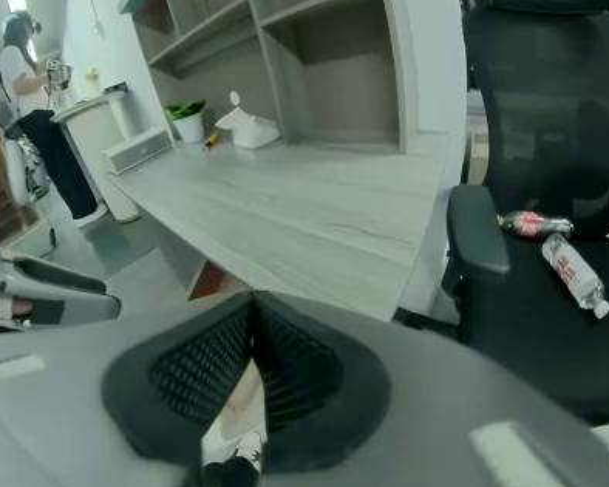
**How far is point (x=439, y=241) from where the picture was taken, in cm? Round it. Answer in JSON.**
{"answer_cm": 58}

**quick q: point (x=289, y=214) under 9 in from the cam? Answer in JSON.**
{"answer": false}

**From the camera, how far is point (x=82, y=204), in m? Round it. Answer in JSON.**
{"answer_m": 1.16}

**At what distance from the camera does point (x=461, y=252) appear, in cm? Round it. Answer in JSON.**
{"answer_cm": 31}

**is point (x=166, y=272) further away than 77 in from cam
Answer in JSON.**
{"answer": false}

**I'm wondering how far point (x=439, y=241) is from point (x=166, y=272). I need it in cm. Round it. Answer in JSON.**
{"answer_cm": 112}

